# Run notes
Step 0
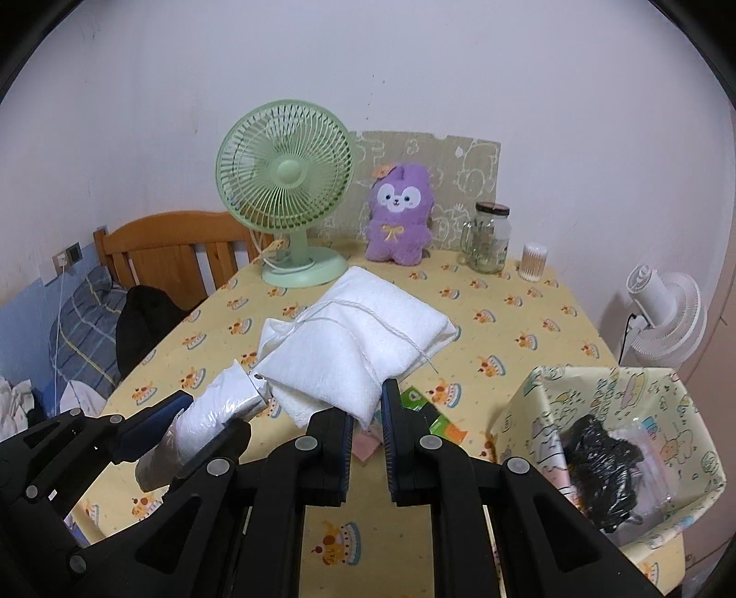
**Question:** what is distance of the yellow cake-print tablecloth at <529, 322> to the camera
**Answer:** 39.6 centimeters

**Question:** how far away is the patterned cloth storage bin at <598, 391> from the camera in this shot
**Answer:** 17.1 centimeters

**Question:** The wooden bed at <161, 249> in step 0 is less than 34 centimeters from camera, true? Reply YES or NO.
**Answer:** NO

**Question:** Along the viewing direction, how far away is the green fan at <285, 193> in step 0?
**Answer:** 37.5 centimeters

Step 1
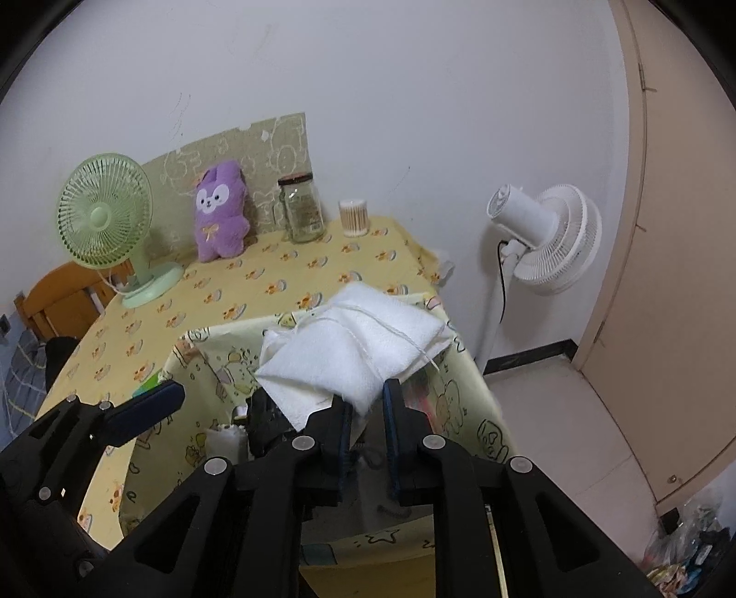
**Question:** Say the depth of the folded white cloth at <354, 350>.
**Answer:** 11.0 centimeters

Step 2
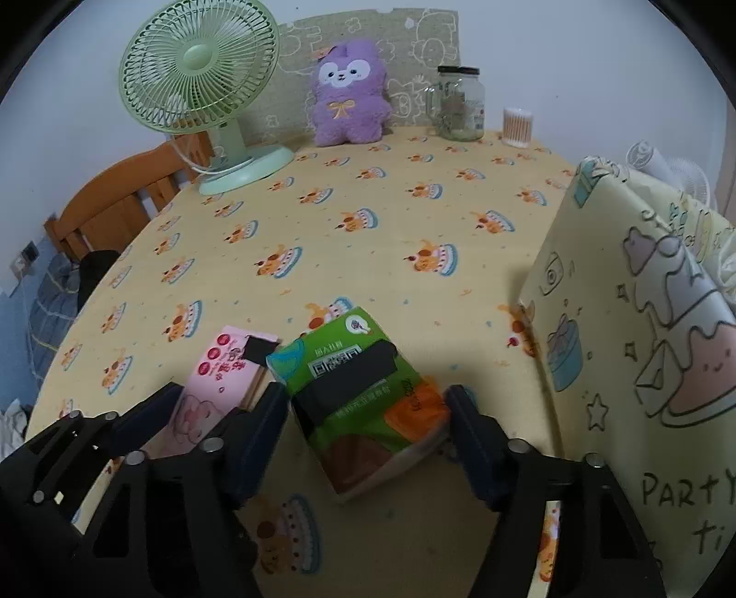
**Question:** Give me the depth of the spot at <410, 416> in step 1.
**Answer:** 9.4 centimeters

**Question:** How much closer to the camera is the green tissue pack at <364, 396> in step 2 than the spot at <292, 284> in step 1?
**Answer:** 32.3 centimeters

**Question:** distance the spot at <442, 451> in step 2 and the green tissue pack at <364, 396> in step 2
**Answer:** 4.4 centimeters

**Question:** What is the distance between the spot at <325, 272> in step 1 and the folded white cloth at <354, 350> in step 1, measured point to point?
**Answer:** 35.3 centimeters

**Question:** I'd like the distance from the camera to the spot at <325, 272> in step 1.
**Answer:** 44.8 centimeters

